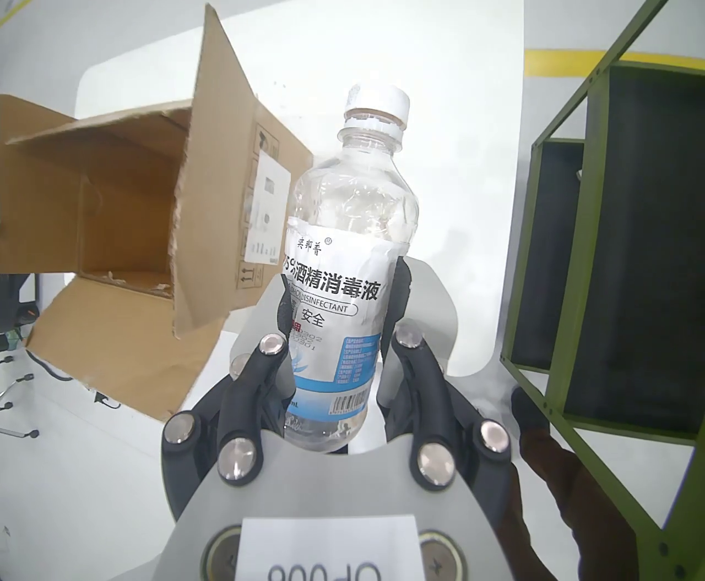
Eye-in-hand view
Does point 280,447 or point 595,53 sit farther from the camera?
point 595,53
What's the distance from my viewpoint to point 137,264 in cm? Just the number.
47.2
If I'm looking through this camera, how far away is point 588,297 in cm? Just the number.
45.8
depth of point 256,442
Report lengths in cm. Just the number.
6.1
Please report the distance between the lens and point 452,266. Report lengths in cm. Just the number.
36.3
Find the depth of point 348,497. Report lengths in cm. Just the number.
5.3
